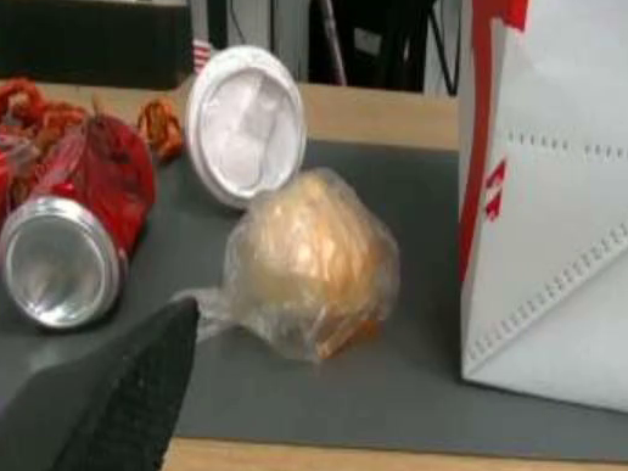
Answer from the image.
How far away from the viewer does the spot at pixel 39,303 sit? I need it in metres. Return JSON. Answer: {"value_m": 0.317}
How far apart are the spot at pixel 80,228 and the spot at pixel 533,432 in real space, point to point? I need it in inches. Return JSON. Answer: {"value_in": 9.2}
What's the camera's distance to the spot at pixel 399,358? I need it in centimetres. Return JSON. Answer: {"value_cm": 31.0}
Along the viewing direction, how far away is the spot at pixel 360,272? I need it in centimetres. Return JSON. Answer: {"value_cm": 31.8}
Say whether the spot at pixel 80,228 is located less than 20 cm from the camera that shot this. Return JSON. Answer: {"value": false}
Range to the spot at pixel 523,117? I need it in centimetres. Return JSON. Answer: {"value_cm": 24.7}
